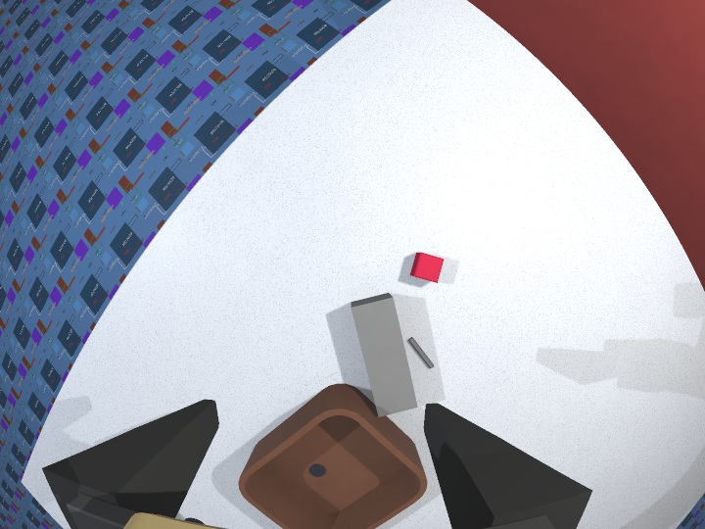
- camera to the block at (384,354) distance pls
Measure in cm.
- I'd say 32.9 cm.
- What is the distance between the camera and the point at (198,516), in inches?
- I'd say 14.7 in.
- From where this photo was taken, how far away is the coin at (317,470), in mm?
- Somewhere near 367 mm.
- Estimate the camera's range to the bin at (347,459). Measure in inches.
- About 14.5 in.
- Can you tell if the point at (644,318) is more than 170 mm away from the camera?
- Yes.
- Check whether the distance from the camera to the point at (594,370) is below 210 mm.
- No.
